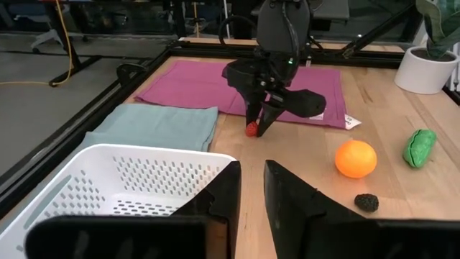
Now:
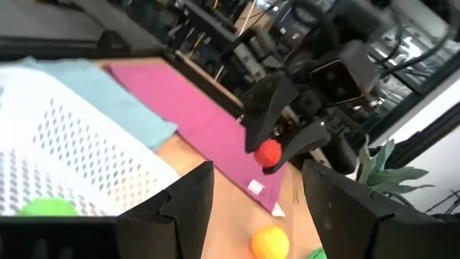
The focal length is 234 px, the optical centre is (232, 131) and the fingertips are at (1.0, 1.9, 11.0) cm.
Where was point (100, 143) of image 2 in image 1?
[163, 166]
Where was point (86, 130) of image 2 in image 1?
[148, 163]
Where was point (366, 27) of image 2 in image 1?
out of view
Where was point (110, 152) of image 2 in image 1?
[174, 168]
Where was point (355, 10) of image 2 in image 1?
out of view
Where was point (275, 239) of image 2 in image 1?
[355, 152]
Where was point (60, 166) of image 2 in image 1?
[153, 195]
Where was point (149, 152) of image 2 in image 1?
[198, 152]
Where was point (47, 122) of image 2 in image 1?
[123, 173]
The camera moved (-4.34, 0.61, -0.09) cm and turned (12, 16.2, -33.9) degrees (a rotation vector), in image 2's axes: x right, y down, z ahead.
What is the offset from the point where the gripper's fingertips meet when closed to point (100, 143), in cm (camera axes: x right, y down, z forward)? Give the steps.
Same point in image 1: (163, 166)
Lens distortion: small
Corrected for the turn = (163, 166) rotated by (-12, -16.2, 33.9) degrees = (56, 149)
Disparity in x = 56 - 100 = -44 px
Pixels from centre = 56 - 232 = -176 px
Depth = (focal length × move right - pixels from centre × move ahead) / disparity = (234 × (-4.34) - (-176) × (-0.09)) / (-44) = (-1015.56 - 15.84) / (-44) = -1031.4 / (-44) = 23.4 cm
Right of the camera = (x - centre x) × depth / focal length = (100 - 232) × 23.4 / 234 = -13.2 cm
Down from the camera = (y - centre y) × depth / focal length = (143 - 131) × 23.4 / 234 = 1.2 cm
From the fingertips = (right, down, depth) - fingertips = (-13.2, 1.2, 23.4) - (1.0, 1.9, 11.0) = (-14.2, -0.7, 12.4) cm
Between the fingers? no
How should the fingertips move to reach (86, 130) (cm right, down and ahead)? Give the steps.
Same point in image 1: (148, 163)
Lens distortion: small
Corrected for the turn = (148, 163) rotated by (-12, -16.2, 33.9) degrees = (42, 136)
Disparity in x = 42 - 86 = -44 px
Pixels from centre = 42 - 232 = -190 px
Depth = (focal length × move right - pixels from centre × move ahead) / disparity = (234 × (-4.34) - (-190) × (-0.09)) / (-44) = (-1015.56 - 17.1) / (-44) = -1032.66 / (-44) = 23.5 cm
Right of the camera ≈ -14.8 cm
Down from the camera ≈ -0.1 cm
From the fingertips = (right, down, depth) - fingertips = (-14.8, -0.1, 23.5) - (1.0, 1.9, 11.0) = (-15.8, -2.0, 12.5) cm
Between the fingers? no
